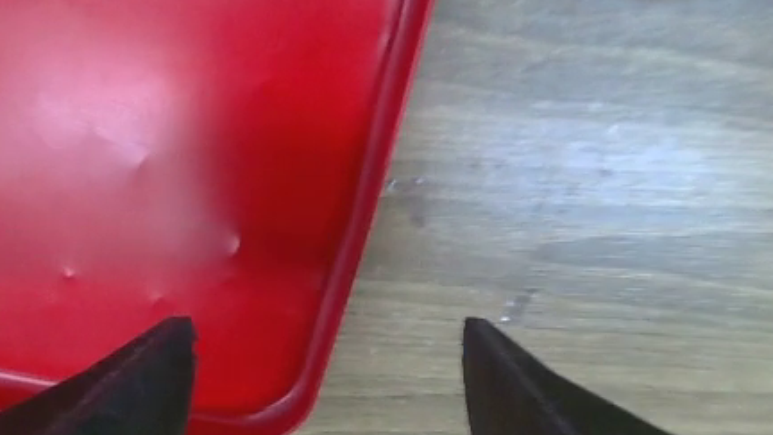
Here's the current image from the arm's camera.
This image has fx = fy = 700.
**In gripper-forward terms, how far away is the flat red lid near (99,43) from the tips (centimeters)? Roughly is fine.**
About 6 cm, forward only.

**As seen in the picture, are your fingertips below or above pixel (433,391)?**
In the picture, the fingertips are above pixel (433,391).

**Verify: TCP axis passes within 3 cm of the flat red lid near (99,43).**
No.

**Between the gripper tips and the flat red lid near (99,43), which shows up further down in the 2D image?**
The gripper tips are further down in the 2D image.

